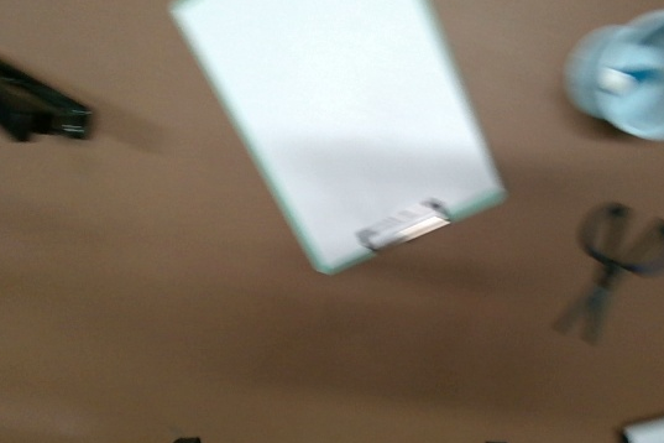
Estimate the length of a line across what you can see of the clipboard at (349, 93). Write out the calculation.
Physical size ~ 23.0 cm
Opposite edges: (242, 139), (448, 52)
Size in pixels = sqrt((448 - 242)**2 + (139 - 52)**2) = 224 px
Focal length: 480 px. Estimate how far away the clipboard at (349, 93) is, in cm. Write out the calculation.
Depth = focal length * physical size / size in pixels = 480 * 23.0 / 224 = 49.3 cm
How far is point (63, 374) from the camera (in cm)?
65.3
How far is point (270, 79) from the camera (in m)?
0.48
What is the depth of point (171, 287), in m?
0.59
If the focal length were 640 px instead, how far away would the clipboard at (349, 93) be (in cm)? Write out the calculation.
Depth = focal length * physical size / size in pixels = 640 * 23.0 / 224 = 65.7 cm
